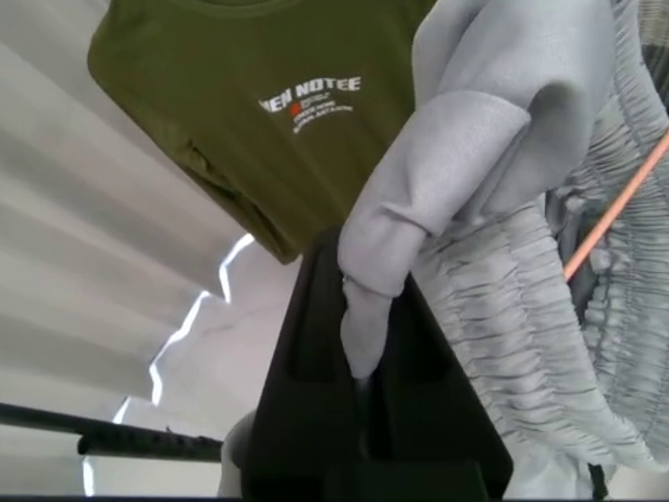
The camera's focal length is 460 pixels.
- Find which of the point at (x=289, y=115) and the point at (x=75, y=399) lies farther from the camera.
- The point at (x=75, y=399)
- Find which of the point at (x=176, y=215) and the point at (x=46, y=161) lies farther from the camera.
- The point at (x=176, y=215)
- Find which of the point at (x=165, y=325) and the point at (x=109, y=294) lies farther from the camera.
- The point at (x=165, y=325)
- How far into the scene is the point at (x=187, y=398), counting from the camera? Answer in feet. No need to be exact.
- 5 feet
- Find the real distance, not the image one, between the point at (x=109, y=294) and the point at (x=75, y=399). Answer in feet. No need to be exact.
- 1 foot
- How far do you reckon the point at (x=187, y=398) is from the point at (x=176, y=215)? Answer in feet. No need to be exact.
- 2 feet
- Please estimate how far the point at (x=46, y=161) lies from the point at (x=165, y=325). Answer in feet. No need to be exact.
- 2 feet
